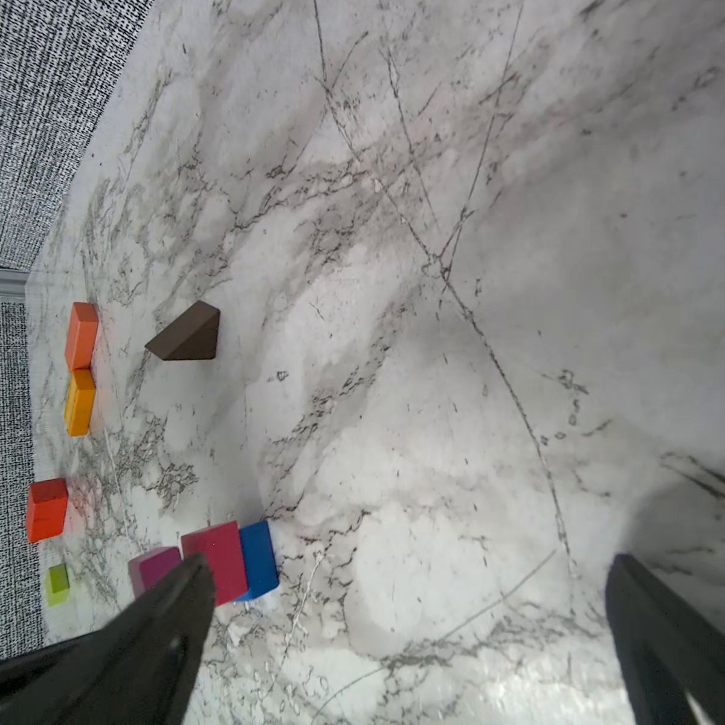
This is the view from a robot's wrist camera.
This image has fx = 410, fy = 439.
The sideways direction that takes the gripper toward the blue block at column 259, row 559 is left.
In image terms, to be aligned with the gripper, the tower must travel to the right.
